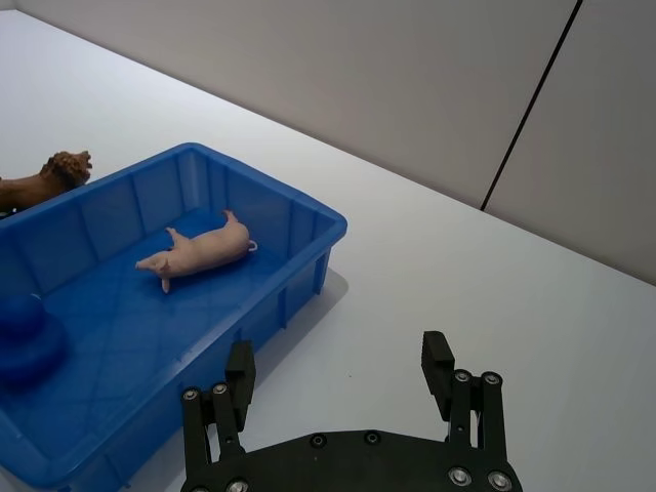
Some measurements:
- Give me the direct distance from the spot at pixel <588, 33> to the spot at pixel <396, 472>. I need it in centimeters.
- 40.5 cm
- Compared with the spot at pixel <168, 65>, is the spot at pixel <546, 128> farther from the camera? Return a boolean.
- false
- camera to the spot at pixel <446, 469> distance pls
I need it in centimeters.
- 10.2 cm
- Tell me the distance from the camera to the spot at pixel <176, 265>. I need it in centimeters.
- 32.0 cm
